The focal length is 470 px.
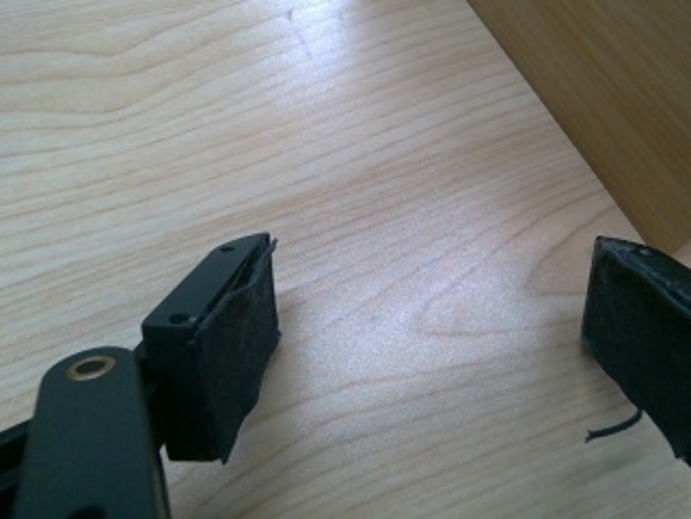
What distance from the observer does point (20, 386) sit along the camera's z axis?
10.7 centimetres

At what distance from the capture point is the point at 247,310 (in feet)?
0.25

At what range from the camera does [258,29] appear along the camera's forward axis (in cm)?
15.7

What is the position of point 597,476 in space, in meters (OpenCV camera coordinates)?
(0.051, 0.044, 0.090)

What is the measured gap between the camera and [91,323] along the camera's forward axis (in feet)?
0.37

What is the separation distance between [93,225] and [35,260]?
0.050 ft

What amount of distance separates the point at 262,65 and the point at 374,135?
4.5 cm

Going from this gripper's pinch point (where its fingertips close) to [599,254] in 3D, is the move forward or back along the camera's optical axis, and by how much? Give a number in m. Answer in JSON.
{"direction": "back", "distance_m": 0.026}

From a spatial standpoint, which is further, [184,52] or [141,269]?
[184,52]

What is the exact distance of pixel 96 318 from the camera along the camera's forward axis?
0.370 feet

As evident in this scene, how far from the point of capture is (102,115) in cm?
14.2

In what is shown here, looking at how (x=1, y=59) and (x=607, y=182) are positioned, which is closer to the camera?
(x=607, y=182)

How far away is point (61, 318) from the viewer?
113 millimetres

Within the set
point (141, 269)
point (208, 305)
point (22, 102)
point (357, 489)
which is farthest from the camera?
point (22, 102)

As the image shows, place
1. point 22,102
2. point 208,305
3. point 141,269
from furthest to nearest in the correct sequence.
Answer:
1. point 22,102
2. point 141,269
3. point 208,305

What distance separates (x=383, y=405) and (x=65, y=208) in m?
0.10

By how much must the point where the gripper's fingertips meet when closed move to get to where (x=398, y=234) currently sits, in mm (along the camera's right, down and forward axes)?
(-6, -14, 7)

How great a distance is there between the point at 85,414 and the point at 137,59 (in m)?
0.13

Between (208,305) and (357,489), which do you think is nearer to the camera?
(208,305)

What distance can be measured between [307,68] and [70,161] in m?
0.07

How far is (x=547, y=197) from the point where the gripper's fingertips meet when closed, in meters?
0.04

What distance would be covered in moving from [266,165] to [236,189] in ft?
0.04

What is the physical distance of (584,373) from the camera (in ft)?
0.33

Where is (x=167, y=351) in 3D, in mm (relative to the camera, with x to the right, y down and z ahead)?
(-23, 12, 64)

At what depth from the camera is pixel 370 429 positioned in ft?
0.32

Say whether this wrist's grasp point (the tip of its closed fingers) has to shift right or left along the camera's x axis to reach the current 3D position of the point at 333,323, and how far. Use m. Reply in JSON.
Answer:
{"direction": "left", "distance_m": 0.022}

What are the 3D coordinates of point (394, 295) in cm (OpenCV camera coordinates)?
(1.2, 0.9, 11.1)
